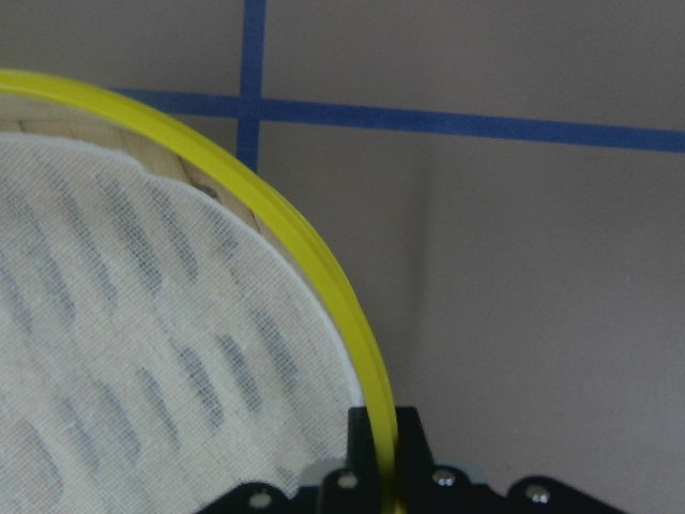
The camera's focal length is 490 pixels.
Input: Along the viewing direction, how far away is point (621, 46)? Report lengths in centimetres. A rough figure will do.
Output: around 23 centimetres
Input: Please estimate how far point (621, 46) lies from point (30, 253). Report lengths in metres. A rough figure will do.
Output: around 0.26 metres
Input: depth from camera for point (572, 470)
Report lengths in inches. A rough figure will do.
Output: around 9 inches
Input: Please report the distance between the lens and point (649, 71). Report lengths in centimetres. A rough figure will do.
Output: around 23 centimetres
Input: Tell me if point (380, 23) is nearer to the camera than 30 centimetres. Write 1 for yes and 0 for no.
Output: 1
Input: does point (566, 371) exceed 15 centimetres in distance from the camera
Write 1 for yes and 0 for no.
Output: 1
